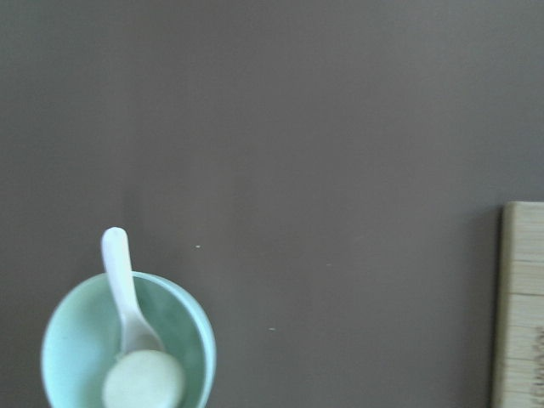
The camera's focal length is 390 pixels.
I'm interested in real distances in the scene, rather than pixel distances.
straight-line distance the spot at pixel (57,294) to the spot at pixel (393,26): 36.7 cm
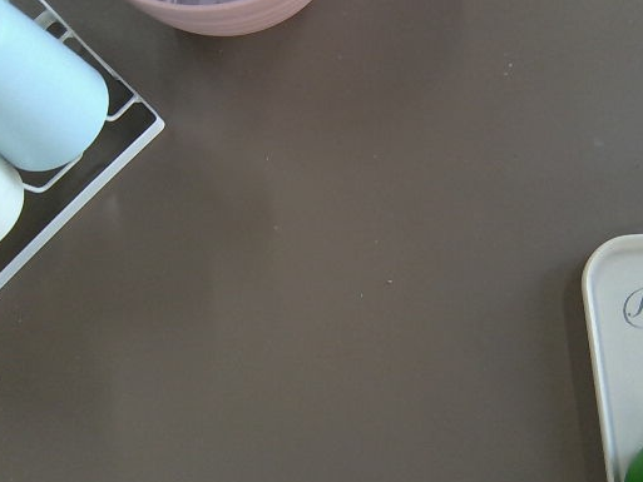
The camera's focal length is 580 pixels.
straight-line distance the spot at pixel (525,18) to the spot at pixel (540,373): 26.4 cm
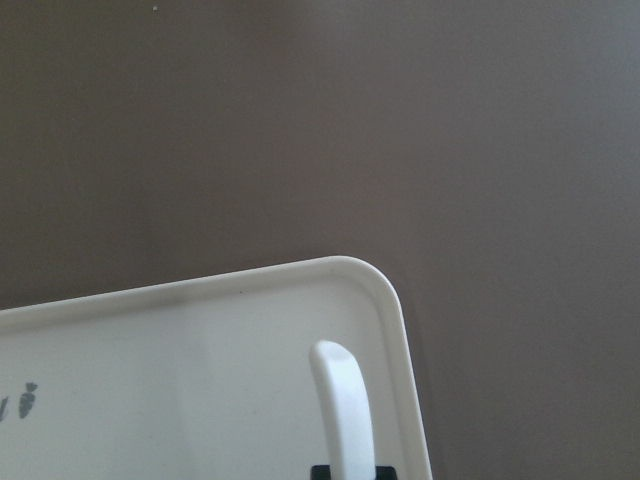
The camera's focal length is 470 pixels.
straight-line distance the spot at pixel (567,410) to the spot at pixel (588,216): 11.7 cm
